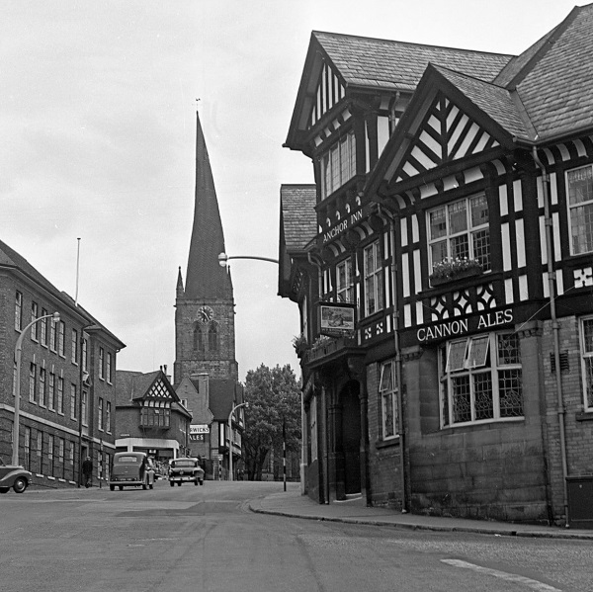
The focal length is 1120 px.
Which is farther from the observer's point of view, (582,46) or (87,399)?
(87,399)

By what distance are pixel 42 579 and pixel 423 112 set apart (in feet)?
56.3

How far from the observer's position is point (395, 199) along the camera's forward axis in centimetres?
2714

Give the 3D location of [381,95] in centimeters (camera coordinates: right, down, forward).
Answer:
(228, -535, 2975)

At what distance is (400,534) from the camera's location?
64.5 ft

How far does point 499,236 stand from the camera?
954 inches

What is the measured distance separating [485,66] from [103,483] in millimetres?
47624

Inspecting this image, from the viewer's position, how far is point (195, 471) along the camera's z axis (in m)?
62.4

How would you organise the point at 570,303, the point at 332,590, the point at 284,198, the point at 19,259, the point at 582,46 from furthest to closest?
the point at 19,259, the point at 284,198, the point at 582,46, the point at 570,303, the point at 332,590

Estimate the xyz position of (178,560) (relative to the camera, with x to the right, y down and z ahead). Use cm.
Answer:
(-148, 332, 1398)

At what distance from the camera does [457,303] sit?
82.5ft

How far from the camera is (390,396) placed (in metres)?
28.1

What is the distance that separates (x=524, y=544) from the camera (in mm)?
17250

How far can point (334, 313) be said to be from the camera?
29141 millimetres

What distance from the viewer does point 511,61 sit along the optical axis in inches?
1265

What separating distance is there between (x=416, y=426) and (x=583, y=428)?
4777 mm

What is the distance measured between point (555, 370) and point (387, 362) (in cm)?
619

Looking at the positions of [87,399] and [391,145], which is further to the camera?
[87,399]

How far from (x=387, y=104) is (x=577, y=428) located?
1136 centimetres

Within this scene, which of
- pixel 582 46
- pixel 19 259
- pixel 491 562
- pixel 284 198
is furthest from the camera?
pixel 19 259

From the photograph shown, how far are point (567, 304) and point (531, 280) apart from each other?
99 cm

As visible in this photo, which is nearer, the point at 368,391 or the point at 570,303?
the point at 570,303

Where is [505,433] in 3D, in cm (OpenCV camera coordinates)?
(440, 289, 2350)
